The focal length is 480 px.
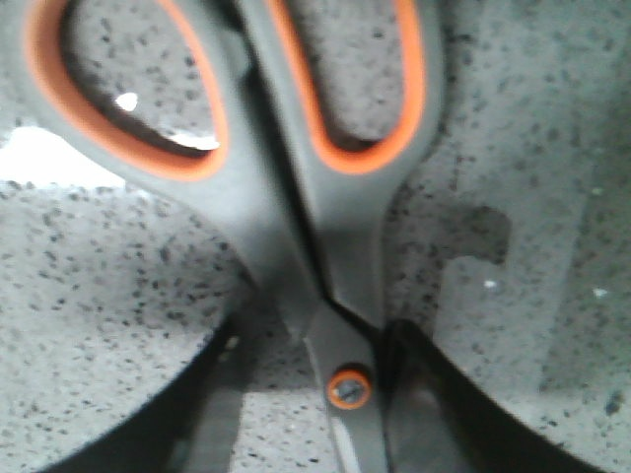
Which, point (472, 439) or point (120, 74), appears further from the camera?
point (120, 74)

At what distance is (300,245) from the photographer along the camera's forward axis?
0.340 feet

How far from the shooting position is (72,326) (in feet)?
0.389

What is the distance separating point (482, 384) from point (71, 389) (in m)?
0.107

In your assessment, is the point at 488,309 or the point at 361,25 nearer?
the point at 361,25

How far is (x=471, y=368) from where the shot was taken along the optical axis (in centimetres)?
12.6

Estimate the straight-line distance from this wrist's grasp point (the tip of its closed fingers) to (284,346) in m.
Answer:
0.011

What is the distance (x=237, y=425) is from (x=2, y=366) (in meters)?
0.076

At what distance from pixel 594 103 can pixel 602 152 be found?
1.1 centimetres

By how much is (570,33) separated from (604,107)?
0.71 inches

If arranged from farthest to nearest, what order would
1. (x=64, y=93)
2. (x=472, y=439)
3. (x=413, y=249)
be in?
(x=413, y=249)
(x=64, y=93)
(x=472, y=439)

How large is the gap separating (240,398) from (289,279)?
0.029 meters

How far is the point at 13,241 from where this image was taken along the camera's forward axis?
0.362ft

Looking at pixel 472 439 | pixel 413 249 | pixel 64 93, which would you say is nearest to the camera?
pixel 472 439

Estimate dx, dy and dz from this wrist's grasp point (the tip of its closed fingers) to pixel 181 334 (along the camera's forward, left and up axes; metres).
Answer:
(0.003, 0.035, 0.005)

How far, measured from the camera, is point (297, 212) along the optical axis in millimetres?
103

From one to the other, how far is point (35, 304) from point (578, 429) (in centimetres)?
14.5

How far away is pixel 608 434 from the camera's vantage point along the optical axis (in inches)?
5.33

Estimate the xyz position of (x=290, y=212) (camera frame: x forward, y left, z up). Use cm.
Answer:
(10.1, 0.6, 0.3)

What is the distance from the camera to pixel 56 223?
0.359 feet

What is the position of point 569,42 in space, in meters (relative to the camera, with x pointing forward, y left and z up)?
(0.100, -0.051, 0.037)

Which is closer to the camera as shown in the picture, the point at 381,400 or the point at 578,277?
the point at 381,400

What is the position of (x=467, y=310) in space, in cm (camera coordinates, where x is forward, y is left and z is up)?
(12.0, -3.7, -2.1)

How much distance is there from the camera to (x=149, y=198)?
0.355ft

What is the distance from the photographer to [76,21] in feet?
0.309

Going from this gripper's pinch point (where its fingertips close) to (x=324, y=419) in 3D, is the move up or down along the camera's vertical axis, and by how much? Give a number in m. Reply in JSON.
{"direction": "down", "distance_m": 0.020}

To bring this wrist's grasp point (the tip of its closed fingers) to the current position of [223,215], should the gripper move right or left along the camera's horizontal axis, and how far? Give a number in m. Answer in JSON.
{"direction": "left", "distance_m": 0.021}
